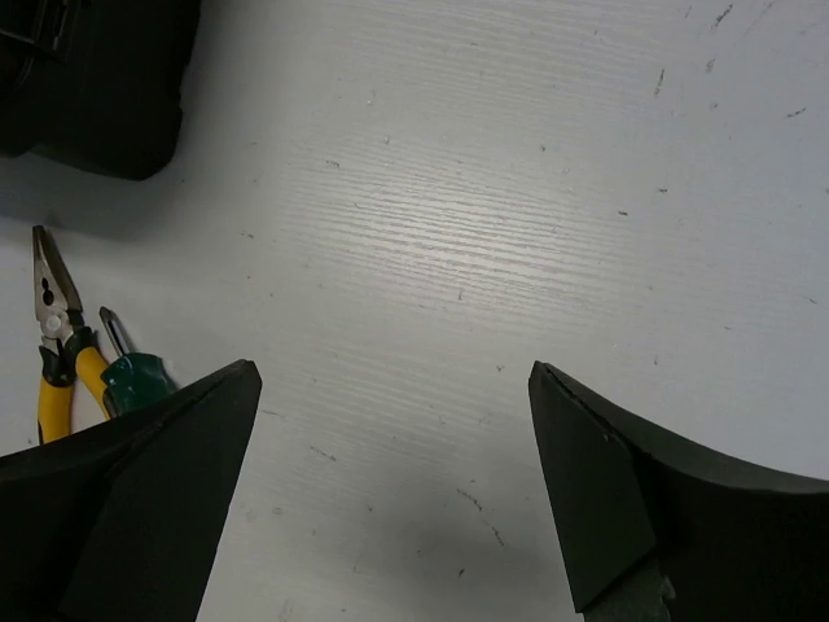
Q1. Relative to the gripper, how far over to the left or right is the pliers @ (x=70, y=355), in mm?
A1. 187 mm to the left.

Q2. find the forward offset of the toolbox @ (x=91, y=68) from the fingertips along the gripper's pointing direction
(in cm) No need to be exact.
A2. 13 cm from the fingertips.

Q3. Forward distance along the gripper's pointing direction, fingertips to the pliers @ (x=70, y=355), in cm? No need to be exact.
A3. The pliers @ (x=70, y=355) is 8 cm ahead.

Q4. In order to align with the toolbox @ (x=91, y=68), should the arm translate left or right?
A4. Left, judging by the image.

